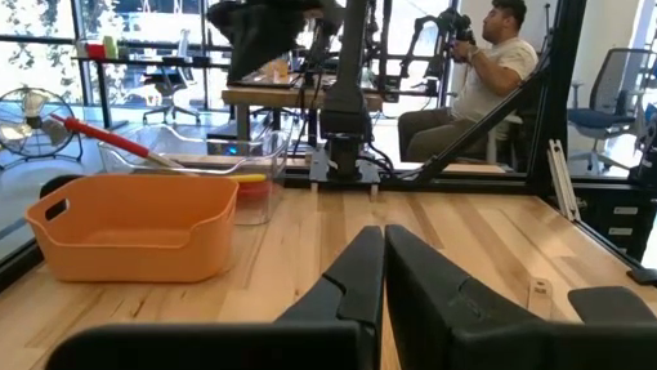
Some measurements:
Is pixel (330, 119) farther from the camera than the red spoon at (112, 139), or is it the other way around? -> pixel (330, 119)
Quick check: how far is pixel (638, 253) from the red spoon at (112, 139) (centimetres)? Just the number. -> 94.9
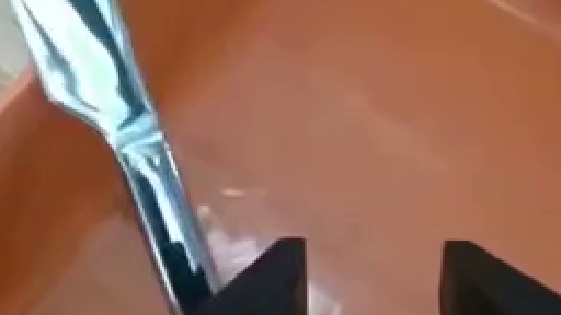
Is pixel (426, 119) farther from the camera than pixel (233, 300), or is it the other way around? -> pixel (426, 119)
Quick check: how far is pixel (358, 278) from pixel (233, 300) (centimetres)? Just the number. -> 10.2
